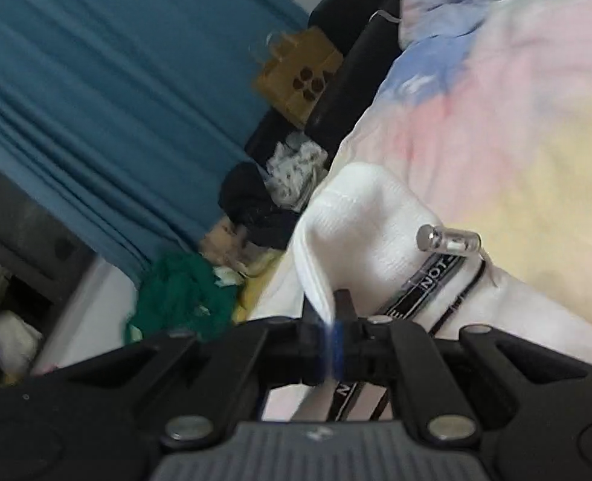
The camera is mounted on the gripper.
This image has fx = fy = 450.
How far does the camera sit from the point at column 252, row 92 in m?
2.01 meters

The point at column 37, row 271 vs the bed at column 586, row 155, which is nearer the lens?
The bed at column 586, row 155

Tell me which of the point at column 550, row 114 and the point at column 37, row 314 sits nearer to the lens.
The point at column 550, row 114

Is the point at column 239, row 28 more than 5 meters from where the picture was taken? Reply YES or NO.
NO

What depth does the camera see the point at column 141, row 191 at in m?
1.78 meters

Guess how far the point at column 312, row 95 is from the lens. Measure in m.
1.82 meters

